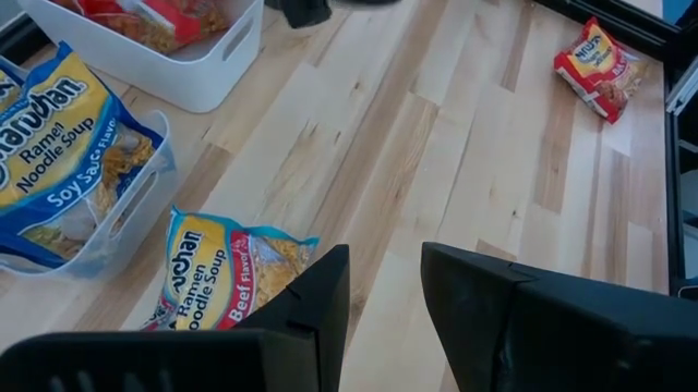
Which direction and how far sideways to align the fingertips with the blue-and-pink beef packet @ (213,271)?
11.3 cm to the left
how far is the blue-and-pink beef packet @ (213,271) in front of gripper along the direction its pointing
12.9 cm
